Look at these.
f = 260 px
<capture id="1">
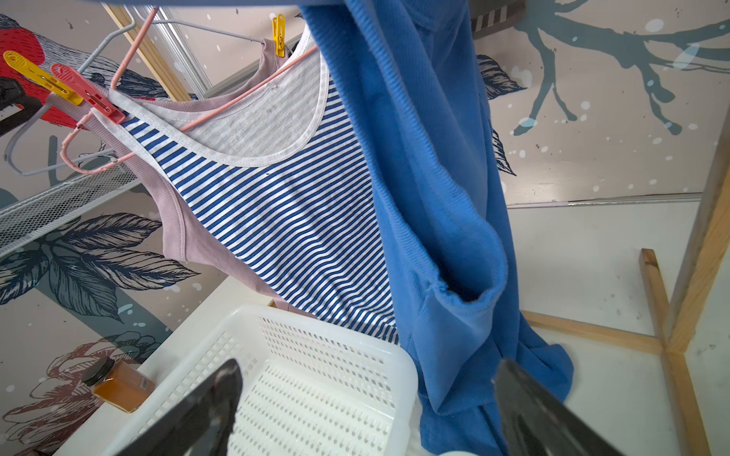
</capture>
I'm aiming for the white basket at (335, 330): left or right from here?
left
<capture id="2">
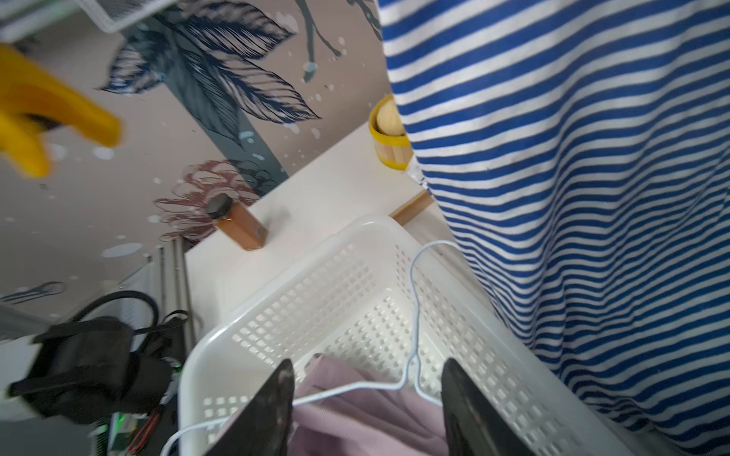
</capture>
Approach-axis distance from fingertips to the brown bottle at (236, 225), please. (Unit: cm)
32.1 centimetres
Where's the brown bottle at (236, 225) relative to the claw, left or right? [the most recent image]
left
